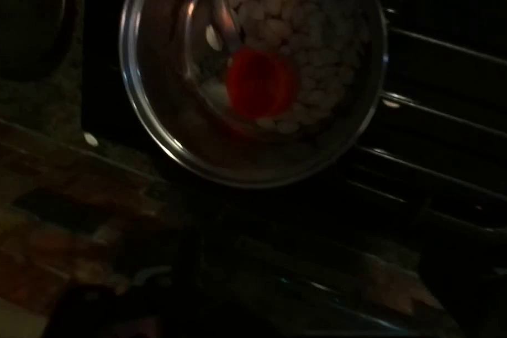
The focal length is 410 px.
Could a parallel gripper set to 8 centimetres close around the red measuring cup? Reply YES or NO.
YES.
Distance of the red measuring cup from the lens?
In camera coordinates, the red measuring cup has a depth of 32.5 centimetres.
